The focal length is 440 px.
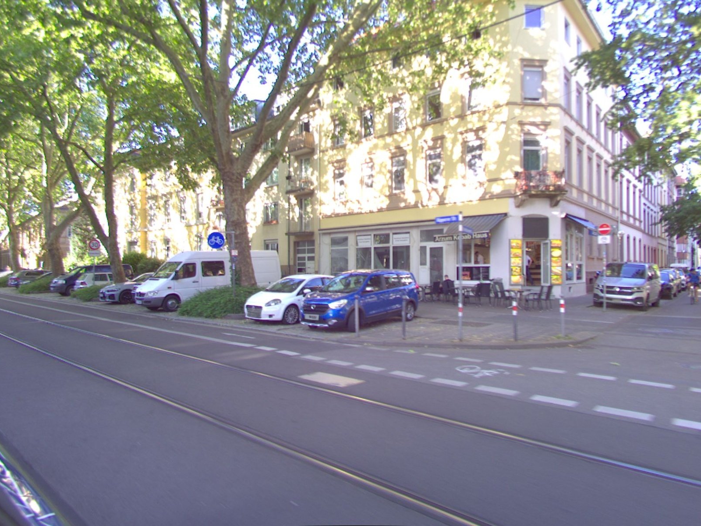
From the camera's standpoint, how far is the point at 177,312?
58.2 ft

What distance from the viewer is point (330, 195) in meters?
29.1

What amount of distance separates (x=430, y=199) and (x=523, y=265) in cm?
598

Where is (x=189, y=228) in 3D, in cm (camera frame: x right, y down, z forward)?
(-1508, -314, 4118)

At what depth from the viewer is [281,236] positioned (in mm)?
32444

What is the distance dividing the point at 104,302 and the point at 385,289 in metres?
15.2

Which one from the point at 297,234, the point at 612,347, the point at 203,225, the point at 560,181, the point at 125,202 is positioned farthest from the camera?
the point at 125,202

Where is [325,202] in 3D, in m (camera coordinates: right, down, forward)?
(-1.67, -3.98, 29.44)

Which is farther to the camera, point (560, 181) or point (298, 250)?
point (298, 250)

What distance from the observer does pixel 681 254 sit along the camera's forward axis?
215 feet

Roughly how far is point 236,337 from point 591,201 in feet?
76.4

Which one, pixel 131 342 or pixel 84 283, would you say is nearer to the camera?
pixel 131 342

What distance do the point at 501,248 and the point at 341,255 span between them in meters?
10.8

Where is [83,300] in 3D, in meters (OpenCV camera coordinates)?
(-14.34, 1.92, 23.65)

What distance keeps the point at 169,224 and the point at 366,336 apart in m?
37.3

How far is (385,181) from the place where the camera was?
85.2ft

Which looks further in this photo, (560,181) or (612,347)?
(560,181)

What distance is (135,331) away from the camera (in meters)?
12.4

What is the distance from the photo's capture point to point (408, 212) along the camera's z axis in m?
24.8

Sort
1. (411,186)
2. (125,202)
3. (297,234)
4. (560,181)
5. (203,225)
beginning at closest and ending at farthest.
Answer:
(560,181) → (411,186) → (297,234) → (203,225) → (125,202)

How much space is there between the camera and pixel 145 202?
46.8 metres

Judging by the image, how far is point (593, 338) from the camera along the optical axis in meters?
10.7

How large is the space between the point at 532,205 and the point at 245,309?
48.8 ft
